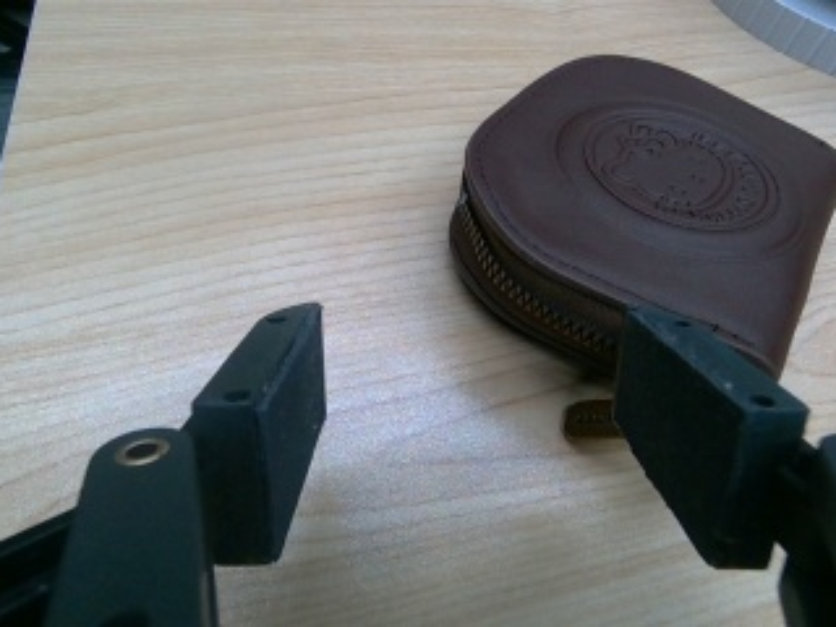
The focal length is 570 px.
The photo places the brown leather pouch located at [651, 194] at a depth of fourteen centimetres.
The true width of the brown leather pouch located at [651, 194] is eight centimetres.
